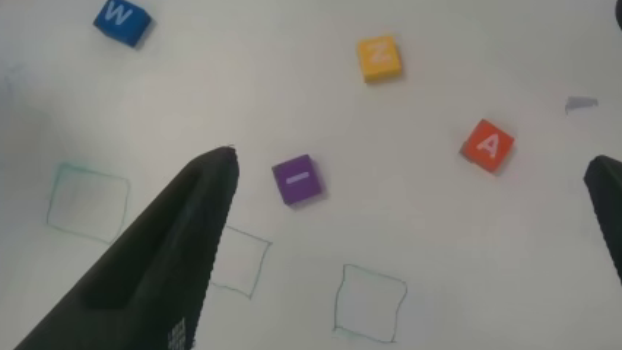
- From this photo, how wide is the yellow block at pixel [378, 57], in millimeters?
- The real width of the yellow block at pixel [378, 57] is roughly 32 millimeters.
